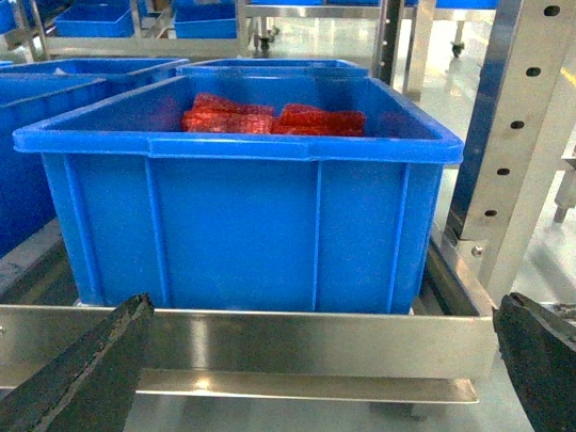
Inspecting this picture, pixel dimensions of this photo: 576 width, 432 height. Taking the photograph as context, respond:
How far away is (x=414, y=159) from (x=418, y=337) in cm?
16.1

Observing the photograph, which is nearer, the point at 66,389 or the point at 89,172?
the point at 66,389

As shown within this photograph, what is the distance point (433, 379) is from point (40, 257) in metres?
0.41

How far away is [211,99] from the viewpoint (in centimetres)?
74.1

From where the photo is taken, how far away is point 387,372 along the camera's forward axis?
394mm

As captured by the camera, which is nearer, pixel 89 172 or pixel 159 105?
pixel 89 172

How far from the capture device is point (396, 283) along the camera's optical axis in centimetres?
37.9

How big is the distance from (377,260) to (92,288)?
0.26 metres

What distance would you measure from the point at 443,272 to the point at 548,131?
0.621 feet

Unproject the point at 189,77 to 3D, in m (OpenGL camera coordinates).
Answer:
(-0.177, 0.249, -0.761)

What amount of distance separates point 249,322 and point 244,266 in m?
0.05

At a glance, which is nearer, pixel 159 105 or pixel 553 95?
pixel 553 95

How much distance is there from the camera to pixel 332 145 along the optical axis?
12.58 inches

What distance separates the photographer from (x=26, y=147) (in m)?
0.33

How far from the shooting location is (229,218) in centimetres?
35.5

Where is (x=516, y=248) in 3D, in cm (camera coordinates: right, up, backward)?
(28.2, -3.9, -53.1)

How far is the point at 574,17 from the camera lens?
36.0 cm

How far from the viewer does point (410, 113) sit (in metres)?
0.43

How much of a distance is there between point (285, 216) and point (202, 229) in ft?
0.24

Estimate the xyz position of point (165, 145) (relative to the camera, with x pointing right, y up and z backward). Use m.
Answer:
(-0.092, 0.053, -0.321)

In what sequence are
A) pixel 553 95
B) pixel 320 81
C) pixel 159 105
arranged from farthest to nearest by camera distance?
pixel 320 81 → pixel 159 105 → pixel 553 95

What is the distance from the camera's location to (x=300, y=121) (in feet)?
2.26

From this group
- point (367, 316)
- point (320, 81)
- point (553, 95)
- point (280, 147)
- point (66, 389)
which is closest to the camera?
point (66, 389)
